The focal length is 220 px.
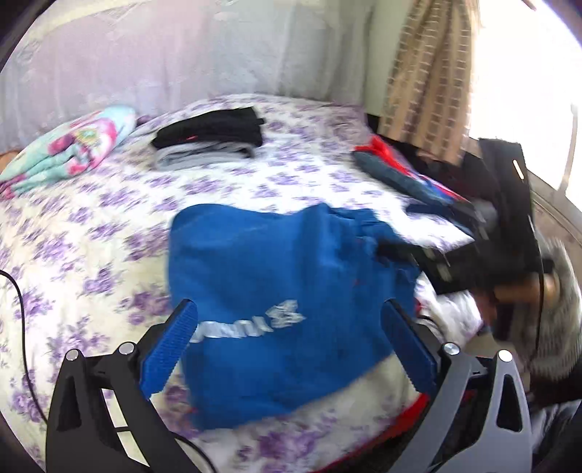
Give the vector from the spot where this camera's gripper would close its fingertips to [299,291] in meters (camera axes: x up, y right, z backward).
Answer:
(0.000, 0.007, -0.015)

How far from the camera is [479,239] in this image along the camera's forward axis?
118 mm

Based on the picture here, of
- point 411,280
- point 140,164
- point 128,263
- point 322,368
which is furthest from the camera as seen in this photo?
point 140,164

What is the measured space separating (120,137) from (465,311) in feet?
2.95

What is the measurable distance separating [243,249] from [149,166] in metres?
0.40

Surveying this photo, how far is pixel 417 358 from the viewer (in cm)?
6.7

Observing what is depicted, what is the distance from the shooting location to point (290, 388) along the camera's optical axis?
0.10 metres

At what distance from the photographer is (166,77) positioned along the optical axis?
58.9 centimetres

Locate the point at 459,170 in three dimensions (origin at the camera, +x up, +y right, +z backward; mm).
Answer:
(276, 685, -671)

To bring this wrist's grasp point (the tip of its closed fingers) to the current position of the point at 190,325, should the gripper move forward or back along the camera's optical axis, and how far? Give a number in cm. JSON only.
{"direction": "back", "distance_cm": 3.6}

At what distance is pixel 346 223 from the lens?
0.652 feet

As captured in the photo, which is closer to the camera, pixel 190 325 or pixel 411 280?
pixel 190 325

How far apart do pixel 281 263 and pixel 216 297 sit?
52 millimetres

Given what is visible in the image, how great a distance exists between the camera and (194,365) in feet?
0.34

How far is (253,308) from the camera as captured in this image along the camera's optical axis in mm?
137

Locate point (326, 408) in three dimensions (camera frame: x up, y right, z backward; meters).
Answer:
(-0.110, 0.024, -0.113)

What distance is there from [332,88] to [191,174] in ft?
2.80

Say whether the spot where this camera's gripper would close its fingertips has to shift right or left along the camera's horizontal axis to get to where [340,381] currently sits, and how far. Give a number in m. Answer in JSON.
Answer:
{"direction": "right", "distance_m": 0.031}

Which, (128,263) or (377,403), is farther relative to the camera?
(128,263)

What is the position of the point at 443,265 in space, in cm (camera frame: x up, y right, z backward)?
(-1.7, 10.0, -11.9)

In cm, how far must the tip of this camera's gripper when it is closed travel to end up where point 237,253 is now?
5.7

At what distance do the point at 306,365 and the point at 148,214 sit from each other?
0.28m

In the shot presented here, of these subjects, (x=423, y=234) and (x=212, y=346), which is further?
(x=423, y=234)

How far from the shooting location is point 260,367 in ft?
0.35

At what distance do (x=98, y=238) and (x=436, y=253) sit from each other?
35.6cm

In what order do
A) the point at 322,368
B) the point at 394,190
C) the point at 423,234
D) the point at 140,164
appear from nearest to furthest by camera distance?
1. the point at 322,368
2. the point at 423,234
3. the point at 140,164
4. the point at 394,190

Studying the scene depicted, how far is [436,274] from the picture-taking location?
11.9 centimetres
